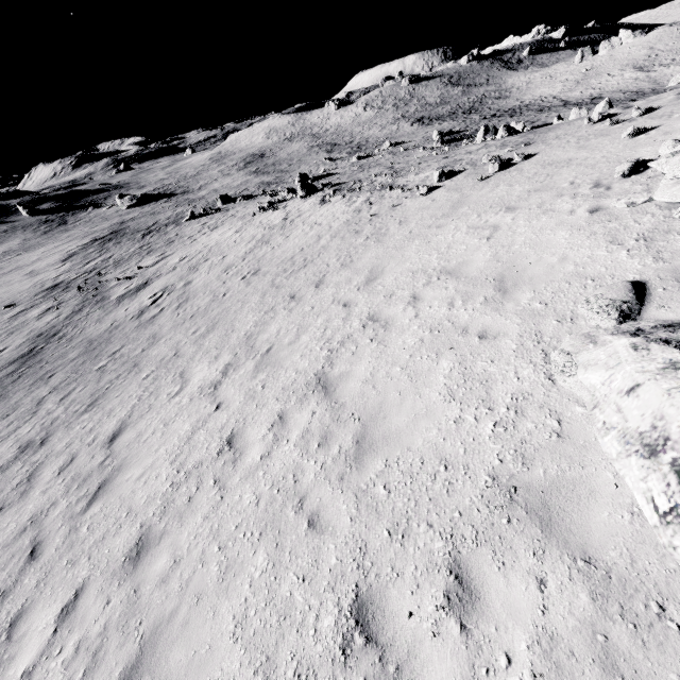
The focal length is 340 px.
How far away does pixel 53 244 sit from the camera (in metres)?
46.9

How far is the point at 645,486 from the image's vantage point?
3.33 metres

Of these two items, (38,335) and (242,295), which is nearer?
(242,295)

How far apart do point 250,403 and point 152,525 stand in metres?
2.79

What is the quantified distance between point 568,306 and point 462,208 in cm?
664

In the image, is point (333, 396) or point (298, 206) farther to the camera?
point (298, 206)

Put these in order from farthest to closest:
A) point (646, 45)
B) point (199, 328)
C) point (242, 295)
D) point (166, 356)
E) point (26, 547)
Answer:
point (646, 45), point (242, 295), point (199, 328), point (166, 356), point (26, 547)

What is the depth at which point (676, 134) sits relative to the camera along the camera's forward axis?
8570 mm

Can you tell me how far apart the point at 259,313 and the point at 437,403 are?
24.3ft

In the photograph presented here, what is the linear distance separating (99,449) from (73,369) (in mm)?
6489

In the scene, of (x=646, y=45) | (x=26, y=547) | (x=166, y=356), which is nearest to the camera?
(x=26, y=547)

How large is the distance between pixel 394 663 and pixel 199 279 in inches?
675

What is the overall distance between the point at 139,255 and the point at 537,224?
1212 inches

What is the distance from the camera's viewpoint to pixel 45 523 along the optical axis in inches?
275

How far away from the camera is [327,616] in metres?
3.84

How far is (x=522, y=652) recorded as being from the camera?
301 centimetres

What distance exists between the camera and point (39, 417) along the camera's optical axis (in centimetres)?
1077

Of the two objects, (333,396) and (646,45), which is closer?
(333,396)

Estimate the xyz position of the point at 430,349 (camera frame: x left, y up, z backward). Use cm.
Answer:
(-175, -17, -656)

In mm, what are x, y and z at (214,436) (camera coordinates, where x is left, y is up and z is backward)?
(2672, -2040, -7215)

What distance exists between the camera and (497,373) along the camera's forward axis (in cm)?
537

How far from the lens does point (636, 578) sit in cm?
300

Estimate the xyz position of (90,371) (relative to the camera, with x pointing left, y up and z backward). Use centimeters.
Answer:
(907, -114, -1238)
